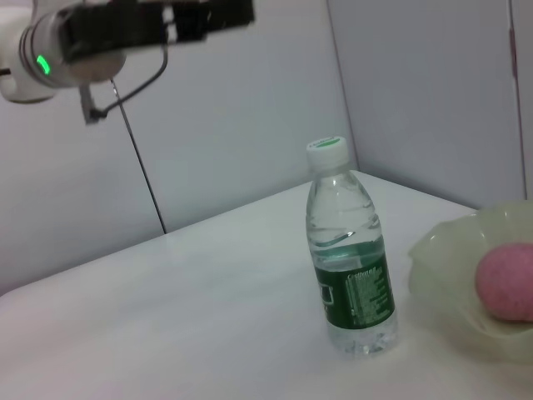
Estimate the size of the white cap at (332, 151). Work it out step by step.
Physical size ~ 3.1 cm
Edge pixels: (307, 158), (347, 148)
Size in pixels = sqrt((347 - 307)**2 + (158 - 148)**2) = 41 px
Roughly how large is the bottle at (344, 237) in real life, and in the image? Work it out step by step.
Physical size ~ 18.0 cm
Edge pixels: (326, 138), (367, 355)
Size in pixels = sqrt((367 - 326)**2 + (355 - 138)**2) = 221 px
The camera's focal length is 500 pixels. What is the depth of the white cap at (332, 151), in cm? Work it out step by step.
Depth = focal length * physical size / size in pixels = 500 * 3.1 / 41 = 37.8 cm
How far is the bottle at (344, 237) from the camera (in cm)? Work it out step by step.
Depth = focal length * physical size / size in pixels = 500 * 18.0 / 221 = 40.7 cm
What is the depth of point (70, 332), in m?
0.577
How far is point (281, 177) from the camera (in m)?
0.887
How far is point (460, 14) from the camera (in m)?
0.549
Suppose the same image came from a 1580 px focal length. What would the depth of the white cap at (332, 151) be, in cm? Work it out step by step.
Depth = focal length * physical size / size in pixels = 1580 * 3.1 / 41 = 119.5 cm
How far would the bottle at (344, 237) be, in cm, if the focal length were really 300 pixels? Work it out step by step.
Depth = focal length * physical size / size in pixels = 300 * 18.0 / 221 = 24.4 cm
